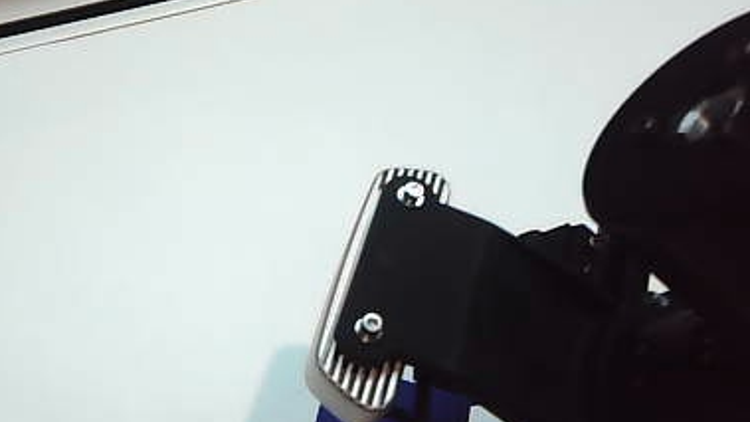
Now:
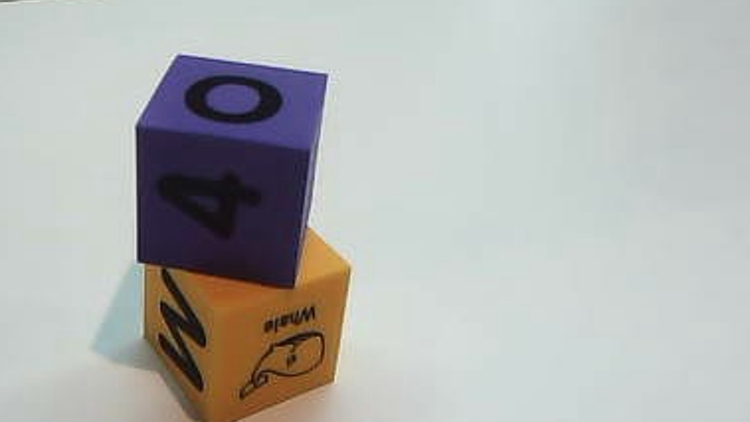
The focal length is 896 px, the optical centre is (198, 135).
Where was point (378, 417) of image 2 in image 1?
out of view
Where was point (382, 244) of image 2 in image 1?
hidden
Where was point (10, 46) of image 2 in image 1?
[168, 99]
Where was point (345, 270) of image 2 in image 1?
out of view
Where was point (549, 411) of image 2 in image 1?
out of view
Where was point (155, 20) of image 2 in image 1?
[306, 48]
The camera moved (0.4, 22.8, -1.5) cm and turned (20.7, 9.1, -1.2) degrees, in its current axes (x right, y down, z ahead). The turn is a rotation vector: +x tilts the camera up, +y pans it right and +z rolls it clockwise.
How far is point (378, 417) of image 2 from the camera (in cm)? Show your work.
Same point in image 1: out of view, so can't triangulate
Depth ~ 30.1 cm
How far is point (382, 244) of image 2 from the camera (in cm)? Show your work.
Same point in image 1: hidden, so can't triangulate
Depth ~ 38.3 cm
